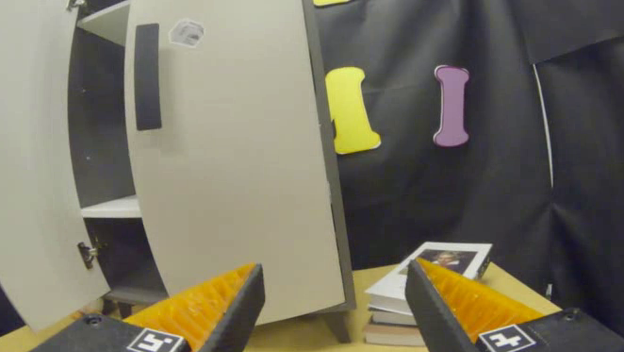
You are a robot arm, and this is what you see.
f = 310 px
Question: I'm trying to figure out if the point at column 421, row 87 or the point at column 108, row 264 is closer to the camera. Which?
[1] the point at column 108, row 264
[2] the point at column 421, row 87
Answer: [1]

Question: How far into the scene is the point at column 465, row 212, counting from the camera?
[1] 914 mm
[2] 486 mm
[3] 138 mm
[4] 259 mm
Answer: [1]

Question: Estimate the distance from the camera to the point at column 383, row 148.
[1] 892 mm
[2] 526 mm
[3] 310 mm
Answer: [1]

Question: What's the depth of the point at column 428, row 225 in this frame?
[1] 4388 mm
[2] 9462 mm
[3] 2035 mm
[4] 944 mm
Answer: [4]

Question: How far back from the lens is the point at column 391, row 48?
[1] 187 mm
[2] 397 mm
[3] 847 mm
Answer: [3]

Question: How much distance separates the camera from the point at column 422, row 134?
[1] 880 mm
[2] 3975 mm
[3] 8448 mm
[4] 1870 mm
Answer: [1]

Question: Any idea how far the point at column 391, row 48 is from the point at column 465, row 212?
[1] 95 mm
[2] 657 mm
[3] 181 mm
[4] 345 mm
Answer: [2]

